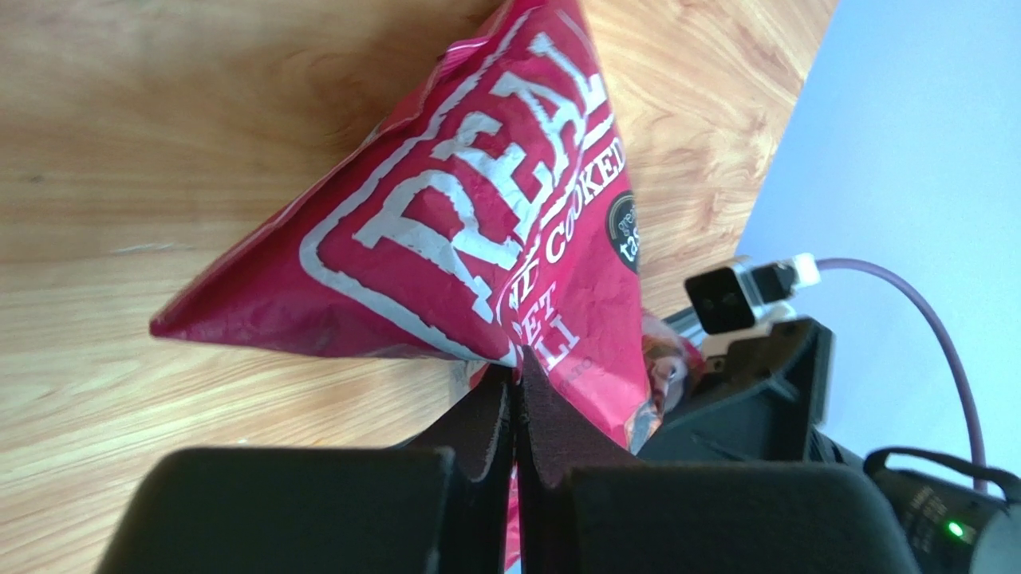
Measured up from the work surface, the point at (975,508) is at 225 millimetres.
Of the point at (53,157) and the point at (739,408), the point at (739,408) is higher.
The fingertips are 82 millimetres off the work surface.
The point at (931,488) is 212 millimetres above the work surface.
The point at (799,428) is 153 millimetres above the work surface.
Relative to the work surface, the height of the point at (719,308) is 83 millimetres.
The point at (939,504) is 215 millimetres above the work surface.
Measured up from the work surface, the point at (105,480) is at 0 millimetres.
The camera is 153 millimetres above the work surface.
